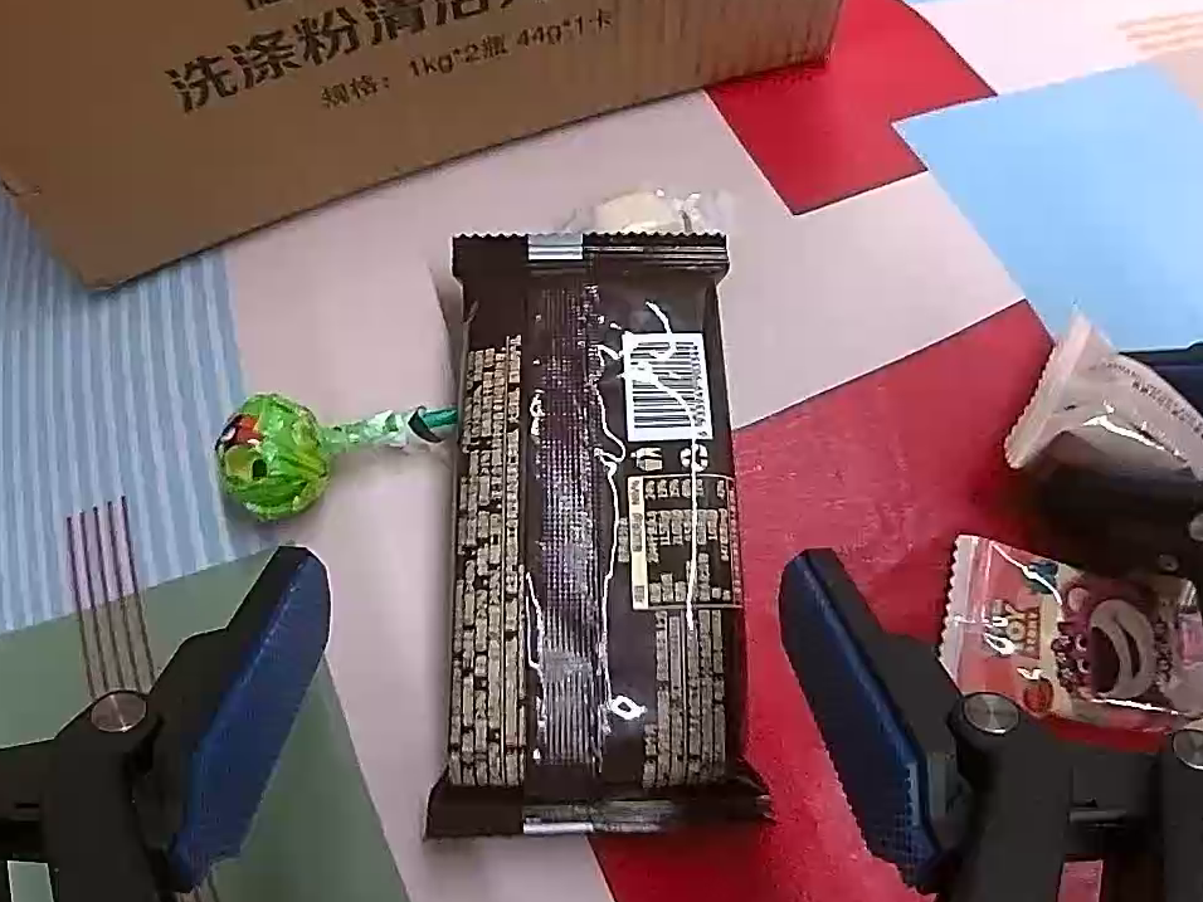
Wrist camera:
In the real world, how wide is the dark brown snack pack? 0.05 metres
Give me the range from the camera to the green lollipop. 0.14 metres
